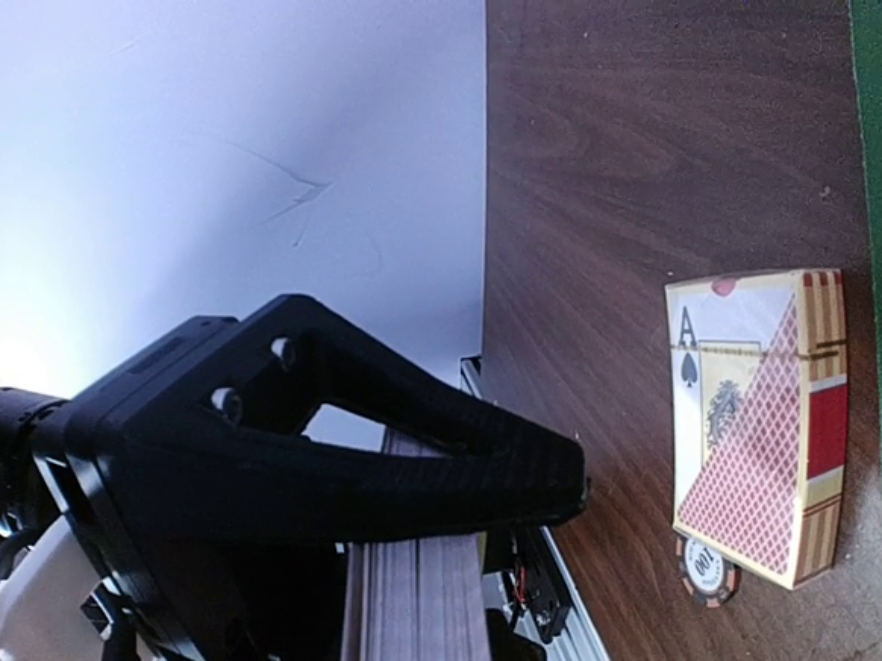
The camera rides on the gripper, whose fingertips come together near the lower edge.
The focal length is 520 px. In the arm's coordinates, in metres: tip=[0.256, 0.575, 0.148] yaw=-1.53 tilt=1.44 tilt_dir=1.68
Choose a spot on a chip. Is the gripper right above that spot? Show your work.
Chip: pixel (711, 579)
Where the gripper would land: (855, 514)
Error right in the image ≈ -0.039 m
Error up in the image ≈ -0.068 m
Image right, in the arm's axes = (cos(yaw), sin(yaw)) = (cos(-1.53), sin(-1.53)) = (0.041, -0.999)
Image up, in the arm's axes = (-sin(yaw), cos(yaw)) = (0.999, 0.041)
Move = error right · image right + error up · image up = -0.039 · (0.041, -0.999) + (-0.068) · (0.999, 0.041) = (-0.070, 0.036) m
New position = tip + move = (0.256, 0.575) + (-0.070, 0.036) = (0.186, 0.611) m
Distance to move = √((-0.070)² + 0.036²) = 0.079 m
Lined up (within 0.02 m)? 0.079 ≥ 0.02, so no
